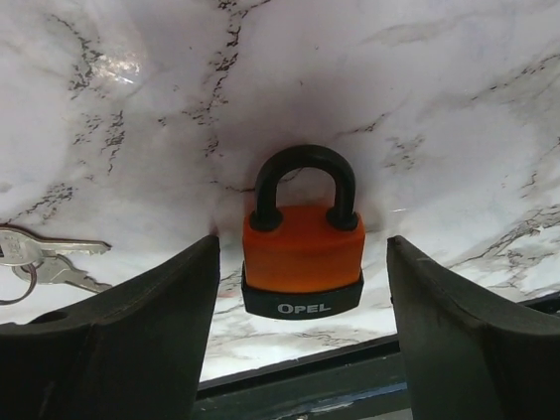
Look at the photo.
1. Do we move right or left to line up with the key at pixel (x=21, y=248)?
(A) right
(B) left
B
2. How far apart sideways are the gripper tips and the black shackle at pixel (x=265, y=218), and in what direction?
Left by 0.5 in.
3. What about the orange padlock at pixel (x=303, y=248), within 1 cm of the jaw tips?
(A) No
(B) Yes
A
